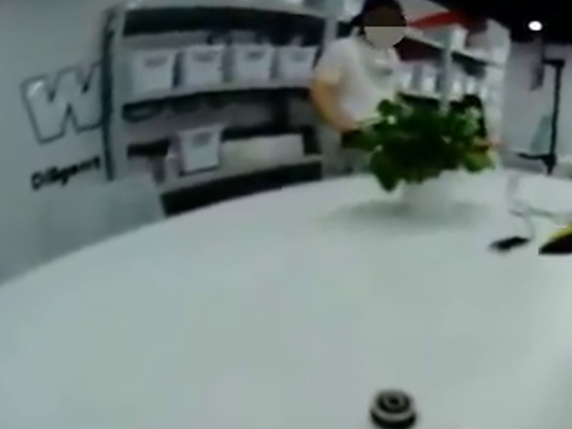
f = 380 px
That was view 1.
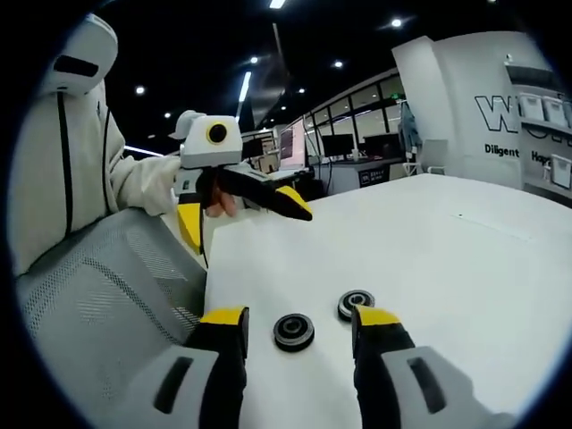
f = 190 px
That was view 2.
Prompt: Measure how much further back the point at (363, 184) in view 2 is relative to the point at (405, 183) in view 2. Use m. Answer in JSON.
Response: {"estimate_m": 1.43}

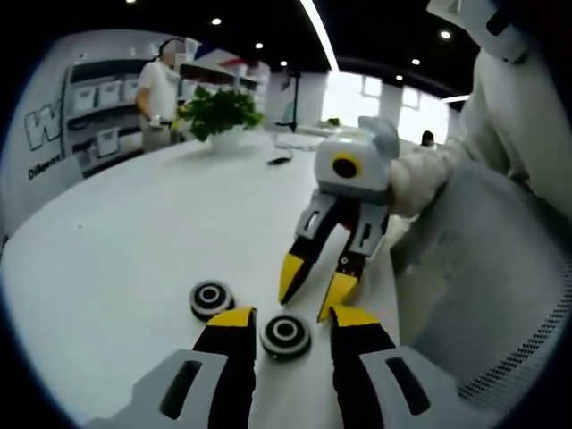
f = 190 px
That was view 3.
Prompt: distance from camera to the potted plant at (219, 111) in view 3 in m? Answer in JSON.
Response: {"estimate_m": 0.61}

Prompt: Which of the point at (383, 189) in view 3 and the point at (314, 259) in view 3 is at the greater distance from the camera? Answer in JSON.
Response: {"estimate": "point at (314, 259) in view 3"}

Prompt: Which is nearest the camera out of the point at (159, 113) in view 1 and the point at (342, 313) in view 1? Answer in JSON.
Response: {"estimate": "point at (342, 313) in view 1"}

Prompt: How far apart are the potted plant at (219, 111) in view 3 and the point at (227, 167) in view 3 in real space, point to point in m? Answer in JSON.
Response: {"estimate_m": 0.26}

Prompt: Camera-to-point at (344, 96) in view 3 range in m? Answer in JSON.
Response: {"estimate_m": 4.22}

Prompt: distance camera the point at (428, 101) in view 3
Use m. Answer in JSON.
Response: {"estimate_m": 3.46}

